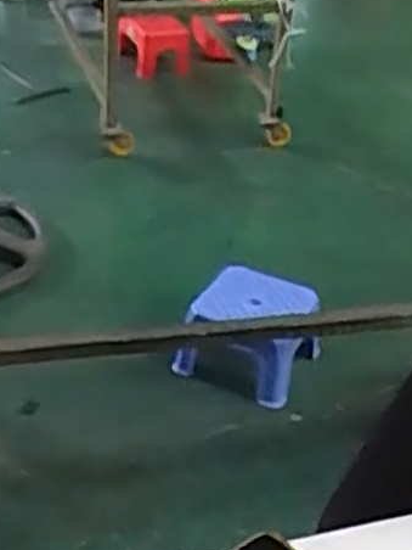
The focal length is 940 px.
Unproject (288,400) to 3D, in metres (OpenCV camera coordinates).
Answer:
(0.164, 0.251, 1.851)

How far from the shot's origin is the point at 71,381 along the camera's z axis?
1851mm

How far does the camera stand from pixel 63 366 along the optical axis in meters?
1.844

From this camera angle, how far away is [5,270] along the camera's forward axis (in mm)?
2242

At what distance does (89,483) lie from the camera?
68.23 inches

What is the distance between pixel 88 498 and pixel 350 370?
589 mm

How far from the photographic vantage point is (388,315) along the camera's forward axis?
1.510 metres

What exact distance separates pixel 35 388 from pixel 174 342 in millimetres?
482

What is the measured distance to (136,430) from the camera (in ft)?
5.942

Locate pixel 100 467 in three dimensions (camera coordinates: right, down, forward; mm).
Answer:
(-198, 362, 1753)

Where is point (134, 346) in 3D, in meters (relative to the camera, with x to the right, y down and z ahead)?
(-0.108, 0.109, 1.427)

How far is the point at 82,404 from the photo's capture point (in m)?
1.835

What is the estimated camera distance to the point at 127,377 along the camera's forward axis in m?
1.867

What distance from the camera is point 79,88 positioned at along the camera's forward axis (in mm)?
2790
